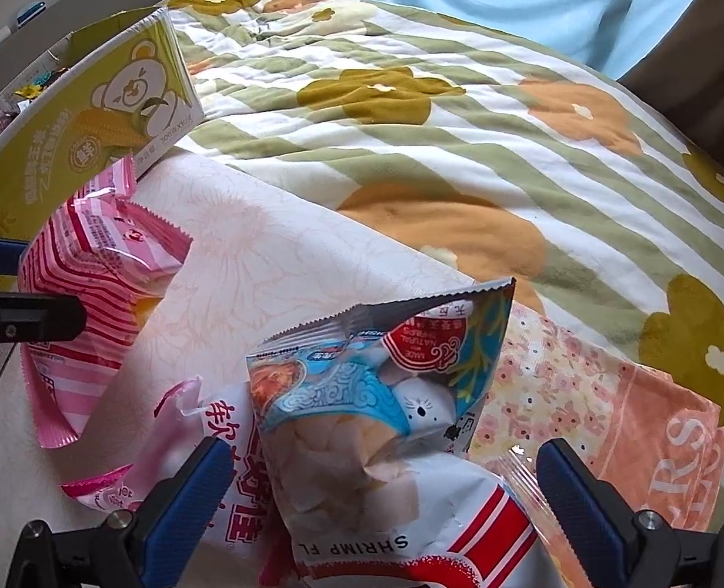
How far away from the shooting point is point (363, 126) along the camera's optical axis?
0.541 m

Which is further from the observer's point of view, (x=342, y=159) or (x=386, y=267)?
(x=342, y=159)

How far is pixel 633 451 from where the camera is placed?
5.47 inches

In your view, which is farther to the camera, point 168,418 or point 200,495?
point 168,418

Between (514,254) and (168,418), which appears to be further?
(514,254)

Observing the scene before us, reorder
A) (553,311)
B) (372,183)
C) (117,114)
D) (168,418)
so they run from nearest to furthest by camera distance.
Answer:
(168,418), (117,114), (553,311), (372,183)

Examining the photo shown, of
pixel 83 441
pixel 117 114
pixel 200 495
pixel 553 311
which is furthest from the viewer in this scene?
pixel 553 311

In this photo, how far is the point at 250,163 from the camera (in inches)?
19.97

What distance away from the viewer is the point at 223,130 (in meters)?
0.570

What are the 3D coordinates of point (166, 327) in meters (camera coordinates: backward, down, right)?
(-0.190, 0.017, -0.115)

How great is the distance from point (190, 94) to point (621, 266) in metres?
0.529

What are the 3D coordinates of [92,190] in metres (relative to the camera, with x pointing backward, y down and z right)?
(-0.130, -0.053, -0.125)

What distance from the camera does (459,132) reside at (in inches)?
20.92

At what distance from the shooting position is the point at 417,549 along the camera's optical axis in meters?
0.072

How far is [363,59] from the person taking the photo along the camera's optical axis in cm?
69.5

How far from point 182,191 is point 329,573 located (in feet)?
0.846

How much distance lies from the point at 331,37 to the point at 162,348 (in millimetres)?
889

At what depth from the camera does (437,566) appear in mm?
71

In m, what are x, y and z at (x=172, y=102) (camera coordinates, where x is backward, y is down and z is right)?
(-0.233, -0.159, -0.153)

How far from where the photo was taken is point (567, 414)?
0.154 metres

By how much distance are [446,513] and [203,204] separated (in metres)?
0.235

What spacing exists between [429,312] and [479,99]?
0.646 metres

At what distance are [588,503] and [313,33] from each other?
1042mm
